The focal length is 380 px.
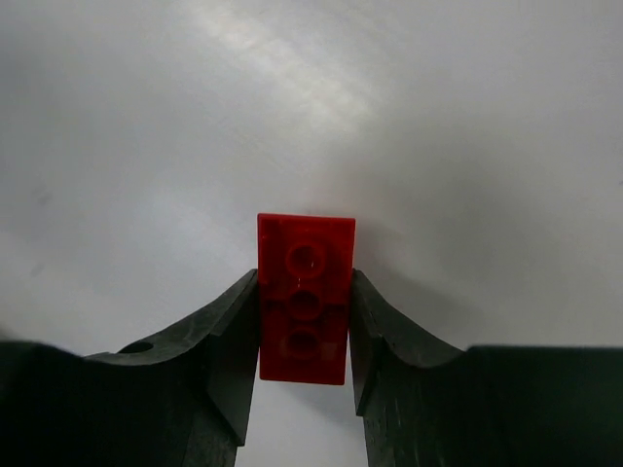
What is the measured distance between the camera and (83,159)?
18.5cm

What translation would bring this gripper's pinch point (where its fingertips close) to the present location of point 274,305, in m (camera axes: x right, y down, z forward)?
(-0.010, 0.006, -0.018)

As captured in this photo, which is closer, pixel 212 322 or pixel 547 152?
pixel 212 322

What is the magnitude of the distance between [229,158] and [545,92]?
135 millimetres

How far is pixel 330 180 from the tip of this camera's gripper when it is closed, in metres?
0.047

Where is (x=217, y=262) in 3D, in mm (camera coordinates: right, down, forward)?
(-50, 15, 186)

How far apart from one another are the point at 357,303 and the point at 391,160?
76mm

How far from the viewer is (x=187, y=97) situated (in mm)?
171

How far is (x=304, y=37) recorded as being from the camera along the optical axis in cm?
15.9

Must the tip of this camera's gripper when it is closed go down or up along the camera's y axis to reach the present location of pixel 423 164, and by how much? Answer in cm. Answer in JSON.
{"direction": "up", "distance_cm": 4.7}

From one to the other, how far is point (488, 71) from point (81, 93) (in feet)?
0.596

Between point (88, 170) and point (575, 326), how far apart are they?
0.239 meters

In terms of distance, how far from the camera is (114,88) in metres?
0.175

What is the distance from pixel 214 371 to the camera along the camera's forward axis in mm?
80

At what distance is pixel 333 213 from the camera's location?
17.3 centimetres

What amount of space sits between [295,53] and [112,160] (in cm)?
10.1

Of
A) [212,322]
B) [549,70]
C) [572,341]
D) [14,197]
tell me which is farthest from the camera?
[14,197]

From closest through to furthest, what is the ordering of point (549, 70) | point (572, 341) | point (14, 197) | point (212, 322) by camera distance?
point (212, 322)
point (549, 70)
point (572, 341)
point (14, 197)

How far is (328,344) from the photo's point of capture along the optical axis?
134 millimetres

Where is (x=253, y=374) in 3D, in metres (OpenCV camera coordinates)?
(-0.021, 0.046, 0.123)

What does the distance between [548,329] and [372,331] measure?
126 millimetres

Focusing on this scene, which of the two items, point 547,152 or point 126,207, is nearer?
point 547,152

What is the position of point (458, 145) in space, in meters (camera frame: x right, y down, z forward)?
(0.058, -0.036, 0.159)

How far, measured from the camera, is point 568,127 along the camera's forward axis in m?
0.152

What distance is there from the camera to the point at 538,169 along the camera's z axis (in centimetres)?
15.7

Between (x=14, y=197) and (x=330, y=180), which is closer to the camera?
(x=330, y=180)

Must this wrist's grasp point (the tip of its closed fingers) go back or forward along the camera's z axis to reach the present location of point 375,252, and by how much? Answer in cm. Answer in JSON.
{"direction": "forward", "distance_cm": 2.5}
